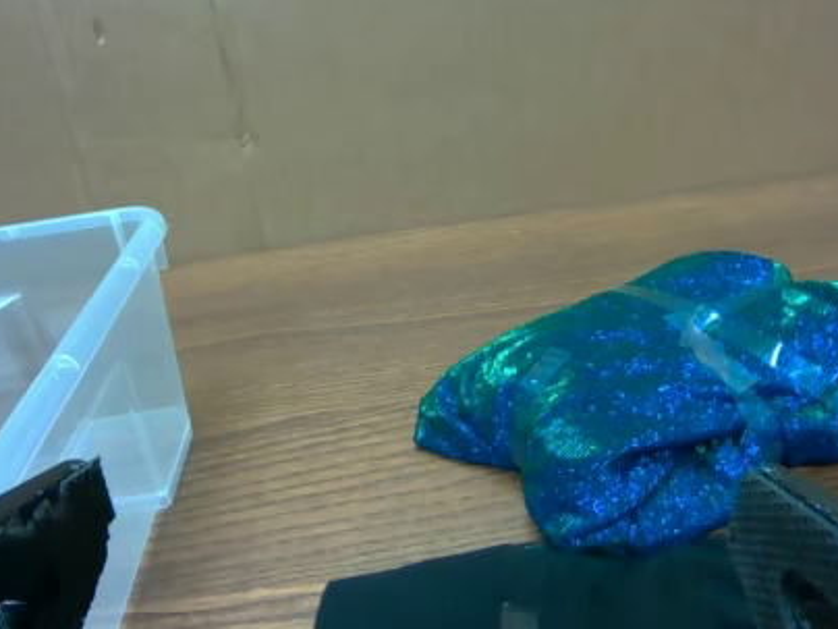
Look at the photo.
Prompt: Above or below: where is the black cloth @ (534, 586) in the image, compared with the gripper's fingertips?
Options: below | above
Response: below

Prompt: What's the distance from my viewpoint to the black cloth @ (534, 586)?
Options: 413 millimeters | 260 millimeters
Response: 260 millimeters

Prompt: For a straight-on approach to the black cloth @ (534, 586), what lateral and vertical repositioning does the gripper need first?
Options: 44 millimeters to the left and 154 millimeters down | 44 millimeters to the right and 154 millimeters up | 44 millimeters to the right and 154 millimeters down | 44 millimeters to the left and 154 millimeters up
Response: 44 millimeters to the right and 154 millimeters down

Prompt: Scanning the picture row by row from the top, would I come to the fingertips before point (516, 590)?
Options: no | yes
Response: yes

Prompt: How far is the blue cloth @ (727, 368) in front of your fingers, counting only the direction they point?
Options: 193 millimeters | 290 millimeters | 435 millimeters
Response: 193 millimeters

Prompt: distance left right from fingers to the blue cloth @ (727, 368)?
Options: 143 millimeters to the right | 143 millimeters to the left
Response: 143 millimeters to the right

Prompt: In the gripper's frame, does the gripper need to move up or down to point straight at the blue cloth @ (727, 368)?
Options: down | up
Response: down

